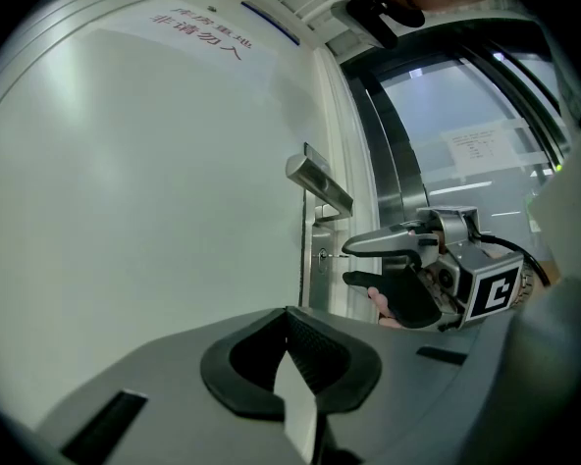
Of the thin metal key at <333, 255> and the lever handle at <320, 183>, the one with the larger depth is the thin metal key.
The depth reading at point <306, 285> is 0.197 meters.
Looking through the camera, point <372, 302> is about 0.275 meters away.
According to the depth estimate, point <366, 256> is 0.161 meters from the camera.
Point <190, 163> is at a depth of 0.111 meters.
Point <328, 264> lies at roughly 0.233 meters from the camera.
